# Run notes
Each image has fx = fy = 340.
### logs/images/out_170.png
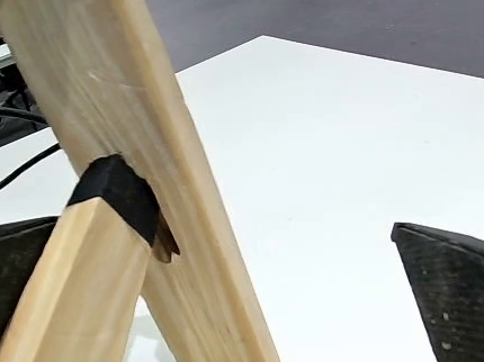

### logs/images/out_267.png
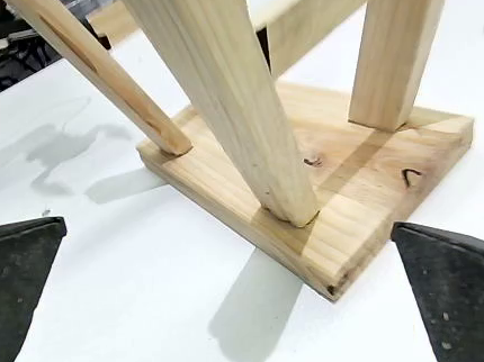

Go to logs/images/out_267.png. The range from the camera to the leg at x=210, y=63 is 11.6 cm.
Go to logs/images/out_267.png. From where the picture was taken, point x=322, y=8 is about 15.1 cm away.
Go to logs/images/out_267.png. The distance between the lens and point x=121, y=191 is 32.7 cm.
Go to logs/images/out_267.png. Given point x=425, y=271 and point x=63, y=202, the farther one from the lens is point x=63, y=202.
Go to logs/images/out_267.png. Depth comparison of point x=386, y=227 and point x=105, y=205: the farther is point x=105, y=205.
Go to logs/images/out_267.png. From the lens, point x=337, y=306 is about 17.9 cm away.
